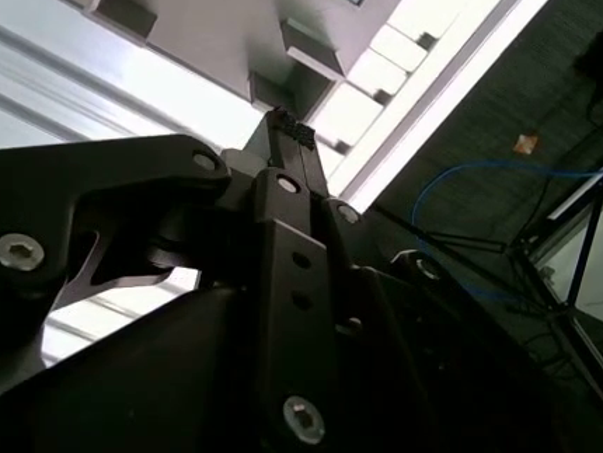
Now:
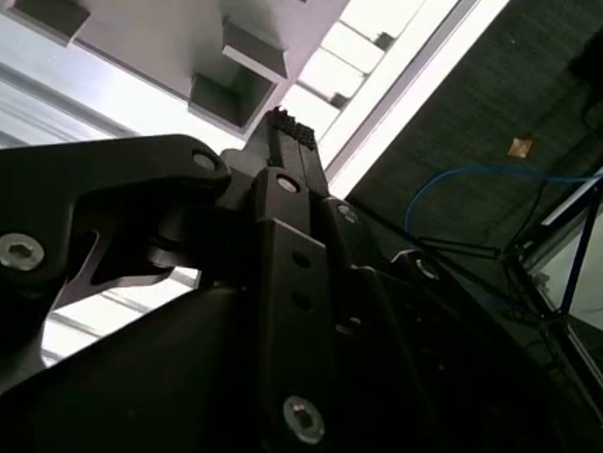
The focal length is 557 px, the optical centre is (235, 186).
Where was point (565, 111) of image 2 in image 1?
[570, 108]
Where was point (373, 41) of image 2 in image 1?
[417, 42]
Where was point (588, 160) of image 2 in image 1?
[592, 156]
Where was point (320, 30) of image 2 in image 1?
[370, 32]
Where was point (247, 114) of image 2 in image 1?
[303, 111]
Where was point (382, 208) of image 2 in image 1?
[392, 205]
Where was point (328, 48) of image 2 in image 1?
[376, 49]
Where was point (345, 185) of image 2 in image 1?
[383, 180]
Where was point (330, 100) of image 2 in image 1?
[373, 96]
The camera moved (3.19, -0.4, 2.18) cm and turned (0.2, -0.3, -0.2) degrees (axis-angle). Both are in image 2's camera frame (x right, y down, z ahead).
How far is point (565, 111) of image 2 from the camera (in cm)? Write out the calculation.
Same point in image 1: (570, 108)
Lens distortion: small
Without the rotation = (570, 108) rotated by (-0.2, 0.3, 0.2) degrees = (574, 111)
Disparity in x = 574 − 565 = 9 px, too small to triangulate
Estimated depth ≈ 117.9 cm
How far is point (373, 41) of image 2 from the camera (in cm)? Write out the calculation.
Same point in image 1: (417, 42)
Lens distortion: small
Without the rotation = (417, 42) rotated by (-0.2, 0.3, 0.2) degrees = (421, 44)
Disparity in x = 421 − 373 = 48 px
Pixels from centre = 421 − 235 = 186 px
Depth = (focal length × move right − pixels from centre × move ahead) ÷ disparity = (557 × 3.19 − 186 × 2.18) ÷ 48 = (1776.83 − 405.48) ÷ 48 = 1371.35 ÷ 48 = 28.6 cm
